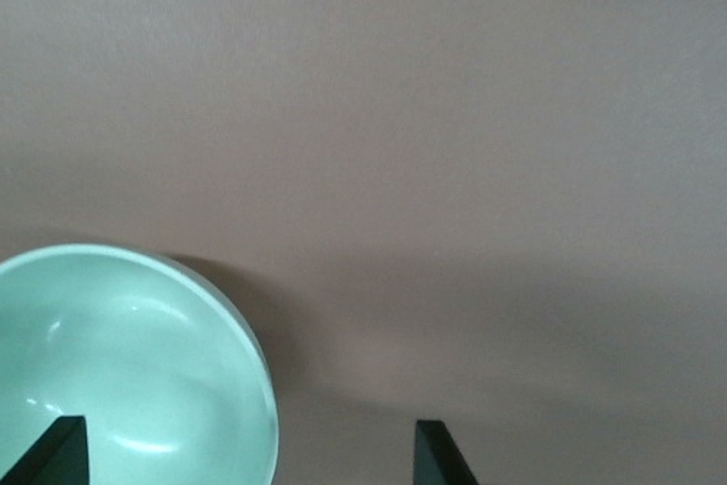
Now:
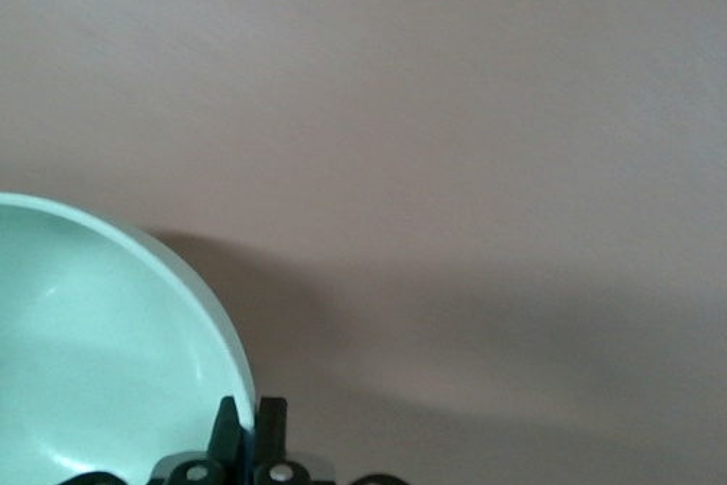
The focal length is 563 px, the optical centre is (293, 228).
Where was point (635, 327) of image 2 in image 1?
[511, 296]
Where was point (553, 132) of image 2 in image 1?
[441, 131]
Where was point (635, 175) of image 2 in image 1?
[508, 168]
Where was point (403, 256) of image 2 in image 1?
[316, 236]
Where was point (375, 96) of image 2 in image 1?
[291, 99]
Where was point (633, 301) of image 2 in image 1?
[509, 274]
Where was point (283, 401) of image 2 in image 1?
on the gripper
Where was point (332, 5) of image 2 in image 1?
[254, 21]
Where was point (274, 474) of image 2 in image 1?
on the gripper
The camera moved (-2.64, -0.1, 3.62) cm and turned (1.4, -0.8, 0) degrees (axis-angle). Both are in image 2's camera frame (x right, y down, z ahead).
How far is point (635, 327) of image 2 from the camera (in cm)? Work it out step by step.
Same point in image 1: (511, 296)
Lens distortion: small
Without the rotation = (511, 296) rotated by (-1.4, 0.8, 0) degrees = (521, 310)
Parallax in x = 521 - 635 = -114 px
Pixels from centre = 521 - 293 = 228 px
Depth = (focal length * move right - pixels from centre * move ahead) / parallax = (563 * (-2.64) - 228 * 3.62) / (-114) = (-1486.32 - 825.36) / (-114) = -2311.68 / (-114) = 20.3 cm
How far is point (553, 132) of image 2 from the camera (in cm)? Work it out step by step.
Same point in image 1: (441, 131)
Lens distortion: small
Without the rotation = (441, 131) rotated by (-1.4, 0.8, 0) degrees = (449, 145)
Parallax in x = 449 - 553 = -104 px
Pixels from centre = 449 - 293 = 156 px
Depth = (focal length * move right - pixels from centre * move ahead) / parallax = (563 * (-2.64) - 156 * 3.62) / (-104) = (-1486.32 - 564.72) / (-104) = -2051.04 / (-104) = 19.7 cm
